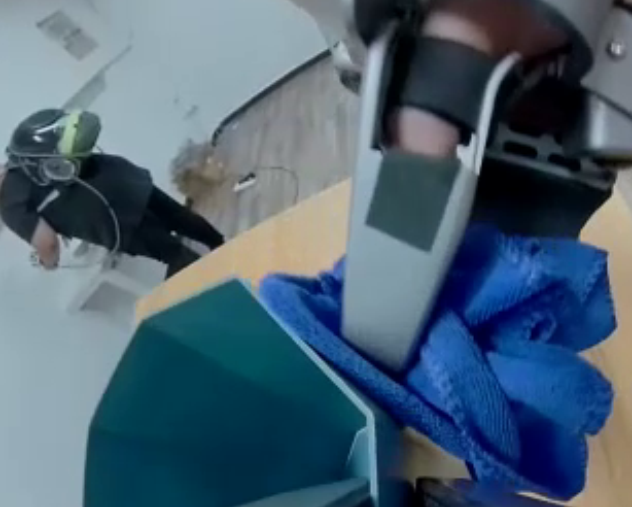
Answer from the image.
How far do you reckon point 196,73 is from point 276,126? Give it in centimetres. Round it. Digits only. 138
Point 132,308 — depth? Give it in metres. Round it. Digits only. 2.22
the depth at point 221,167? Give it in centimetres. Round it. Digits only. 334
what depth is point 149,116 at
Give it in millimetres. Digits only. 3192
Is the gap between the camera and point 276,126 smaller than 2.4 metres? No.
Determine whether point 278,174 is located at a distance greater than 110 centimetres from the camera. Yes.
